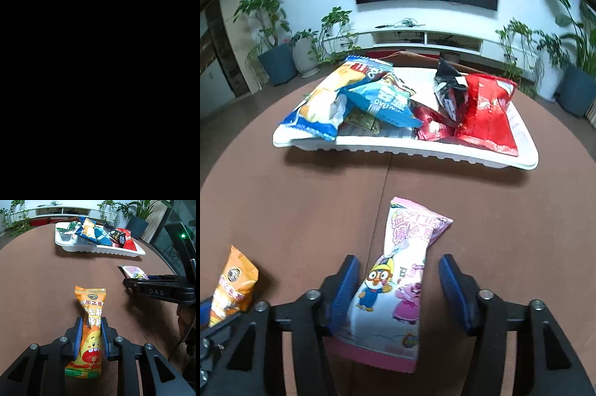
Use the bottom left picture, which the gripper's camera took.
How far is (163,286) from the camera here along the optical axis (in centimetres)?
10.4

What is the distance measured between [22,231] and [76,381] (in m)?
1.940

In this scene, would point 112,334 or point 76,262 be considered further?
point 76,262

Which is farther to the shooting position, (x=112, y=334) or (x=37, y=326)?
(x=37, y=326)

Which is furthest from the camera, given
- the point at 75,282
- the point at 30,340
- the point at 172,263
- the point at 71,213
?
the point at 172,263

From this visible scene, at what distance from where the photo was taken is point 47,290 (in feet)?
0.500

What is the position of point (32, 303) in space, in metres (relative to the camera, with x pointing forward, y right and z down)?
(0.133, -0.104, 0.009)

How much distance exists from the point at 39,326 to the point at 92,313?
8.2 centimetres

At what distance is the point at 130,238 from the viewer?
0.282m

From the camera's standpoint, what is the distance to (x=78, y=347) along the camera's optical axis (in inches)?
3.07

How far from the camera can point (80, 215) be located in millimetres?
1282

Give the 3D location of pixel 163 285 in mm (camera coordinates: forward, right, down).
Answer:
(104, 82, -15)

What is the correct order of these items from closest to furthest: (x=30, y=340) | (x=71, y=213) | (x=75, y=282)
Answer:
1. (x=30, y=340)
2. (x=75, y=282)
3. (x=71, y=213)

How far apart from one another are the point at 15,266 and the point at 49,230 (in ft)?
0.682

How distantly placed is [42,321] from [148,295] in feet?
0.521

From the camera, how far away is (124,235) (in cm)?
24.3

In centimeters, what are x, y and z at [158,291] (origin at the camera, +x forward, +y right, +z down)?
(11.1, 7.9, -0.8)

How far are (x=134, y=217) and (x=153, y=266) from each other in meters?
1.909

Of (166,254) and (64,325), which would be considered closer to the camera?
(64,325)

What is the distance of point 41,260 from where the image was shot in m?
0.183

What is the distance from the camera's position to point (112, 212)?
1.330 metres

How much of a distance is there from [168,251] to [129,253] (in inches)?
103.03

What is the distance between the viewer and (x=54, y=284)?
163 mm
